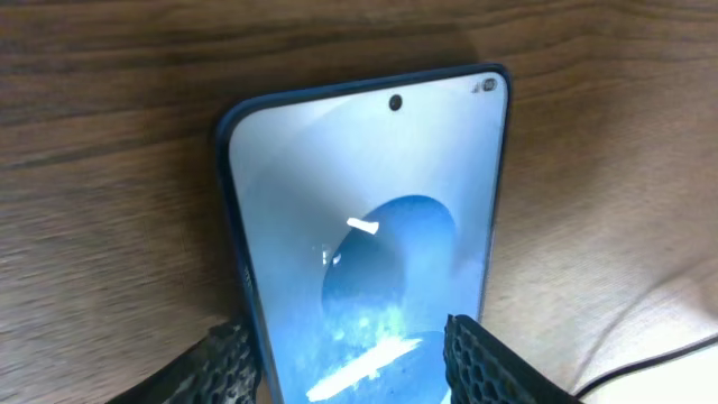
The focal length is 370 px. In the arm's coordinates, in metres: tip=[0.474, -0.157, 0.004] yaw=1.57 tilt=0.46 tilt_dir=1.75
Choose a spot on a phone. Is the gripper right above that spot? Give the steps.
Phone: at (360, 162)
Where the gripper would land: (352, 325)
Gap right in the picture ≈ 0.001 m
Gap up in the picture ≈ 0.045 m
Picture right, in the arm's axes = (cos(yaw), sin(yaw)) = (cos(1.57), sin(1.57)) = (0.001, 1.000)
Picture up, in the arm's axes = (-sin(yaw), cos(yaw)) = (-1.000, 0.001)
Move = gap right × picture right + gap up × picture up = 0.001 × (0.001, 1.000) + 0.045 × (-1.000, 0.001) = (-0.045, 0.001) m
Target = tip + move = (0.474, -0.157) + (-0.045, 0.001) = (0.429, -0.156) m
Length of the move = √((-0.045)² + 0.001²) = 0.045 m
Lined up (within 0.02 m)? 0.045 ≥ 0.02, so no
